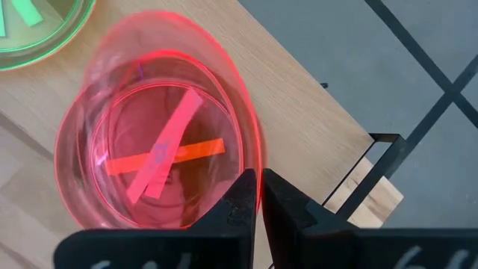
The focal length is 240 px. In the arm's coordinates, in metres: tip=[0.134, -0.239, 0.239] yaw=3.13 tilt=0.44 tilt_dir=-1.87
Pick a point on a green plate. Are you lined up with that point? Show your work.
Green plate: pixel (40, 22)
Where the gripper would land: (233, 164)
Error right in the image ≈ -0.152 m
Error up in the image ≈ 0.110 m
Image right, in the arm's axes = (cos(yaw), sin(yaw)) = (cos(3.13), sin(3.13)) = (-1.000, 0.012)
Image up, in the arm's axes = (-sin(yaw), cos(yaw)) = (-0.012, -1.000)
Move = error right · image right + error up · image up = -0.152 · (-1.000, 0.012) + 0.110 · (-0.012, -1.000) = (0.151, -0.112) m
Target = tip + move = (0.134, -0.239) + (0.151, -0.112) = (0.285, -0.351) m
Length of the move = √(0.151² + (-0.112)²) = 0.188 m
Lined up (within 0.02 m)? 0.188 ≥ 0.02, so no
